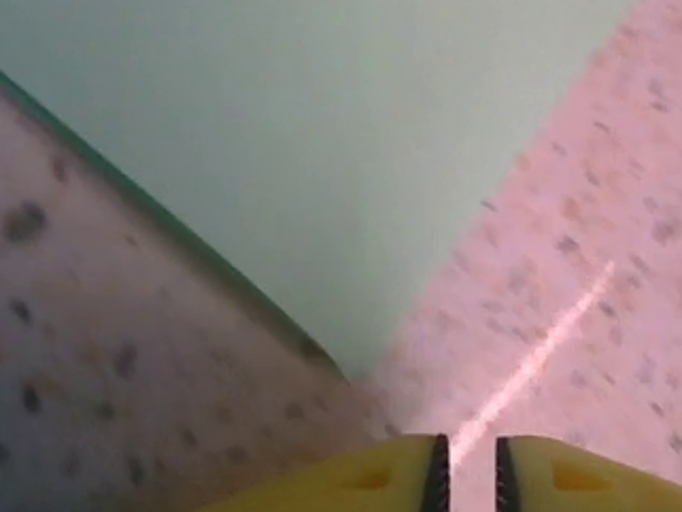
Report the depth value at the spot at pixel (39, 7).
[A] 0.299 metres
[B] 0.145 metres
[C] 0.071 metres
C
depth from camera for the spot at pixel (241, 349)
[A] 0.172 metres
[B] 0.046 metres
[C] 0.089 metres
C
How far back from the lens is the spot at pixel (394, 404)?
[A] 0.025 metres
[B] 0.101 metres
[C] 0.051 metres
[D] 0.204 metres
B
What's the distance between the spot at pixel (66, 470) and the spot at pixel (264, 241)?
[A] 0.007 metres
[B] 0.028 metres
[C] 0.014 metres
[D] 0.055 metres
B
Please report the distance between the lens and the spot at pixel (66, 470).
[A] 0.117 metres
[B] 0.059 metres
[C] 0.083 metres
[D] 0.042 metres
C
From where this photo was taken, how far away is the spot at pixel (47, 334)?
[A] 0.373 metres
[B] 0.171 metres
[C] 0.812 metres
[D] 0.079 metres
D
How far does the spot at pixel (264, 241) lie from the point of view of this shot?
[A] 0.087 metres
[B] 0.186 metres
[C] 0.399 metres
A
